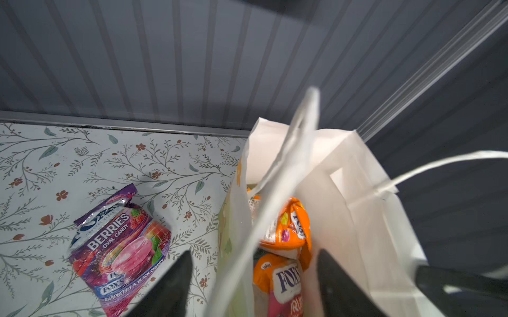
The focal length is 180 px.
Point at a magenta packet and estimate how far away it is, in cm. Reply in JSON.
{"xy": [119, 247], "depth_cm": 25.1}
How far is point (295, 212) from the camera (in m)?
0.24
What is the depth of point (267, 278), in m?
0.22
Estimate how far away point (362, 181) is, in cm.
18.7
